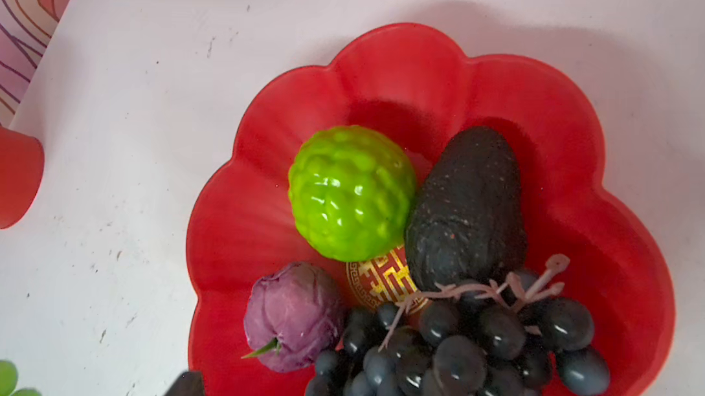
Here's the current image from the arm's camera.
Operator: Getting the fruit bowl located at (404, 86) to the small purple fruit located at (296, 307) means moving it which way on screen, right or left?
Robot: Left.
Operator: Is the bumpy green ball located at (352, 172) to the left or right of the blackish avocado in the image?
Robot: Left.
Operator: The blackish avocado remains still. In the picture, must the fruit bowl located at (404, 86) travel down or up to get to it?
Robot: Down.
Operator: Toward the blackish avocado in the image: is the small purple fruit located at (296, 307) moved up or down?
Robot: Up.
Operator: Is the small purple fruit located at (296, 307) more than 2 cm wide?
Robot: Yes.
